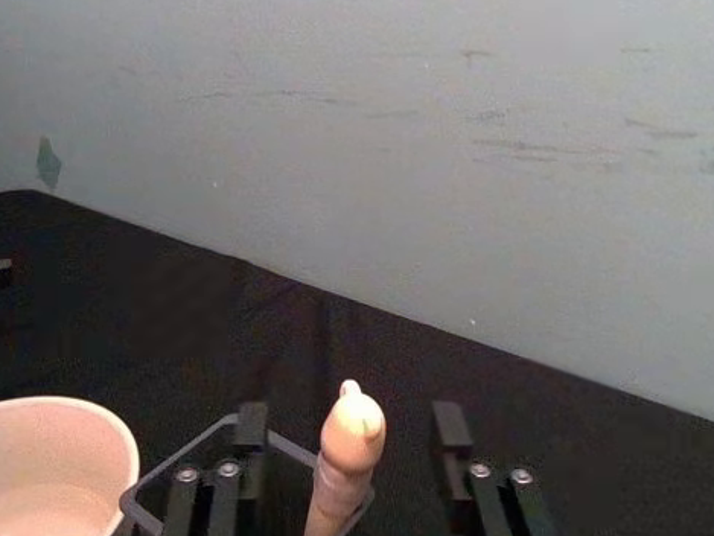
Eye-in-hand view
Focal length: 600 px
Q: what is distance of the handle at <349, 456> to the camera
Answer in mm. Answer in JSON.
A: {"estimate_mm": 172}
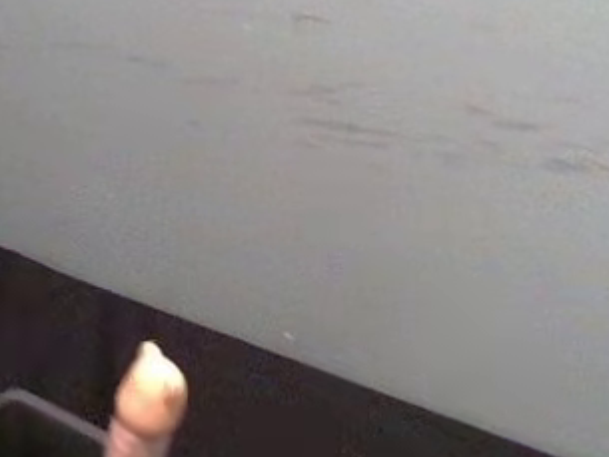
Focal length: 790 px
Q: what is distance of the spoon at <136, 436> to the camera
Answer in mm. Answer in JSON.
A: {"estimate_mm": 202}
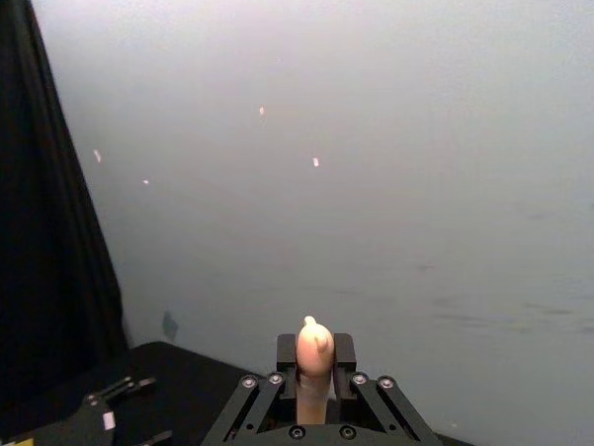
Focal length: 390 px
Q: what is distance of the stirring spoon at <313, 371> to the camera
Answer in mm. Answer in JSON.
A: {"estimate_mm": 147}
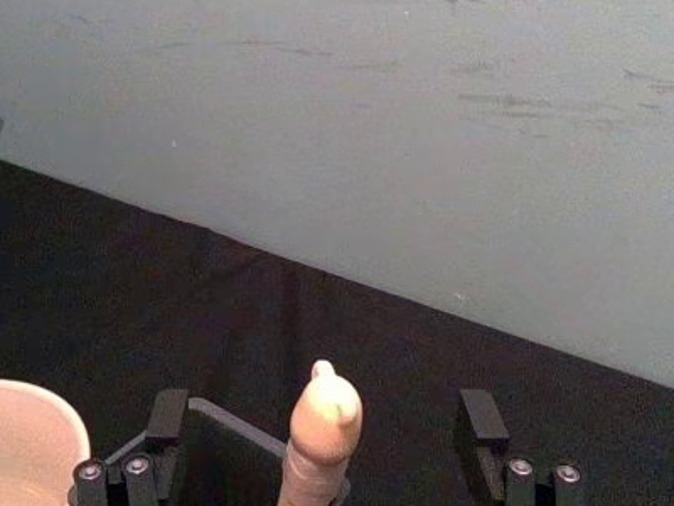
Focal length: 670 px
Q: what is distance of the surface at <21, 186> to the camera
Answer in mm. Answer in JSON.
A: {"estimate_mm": 712}
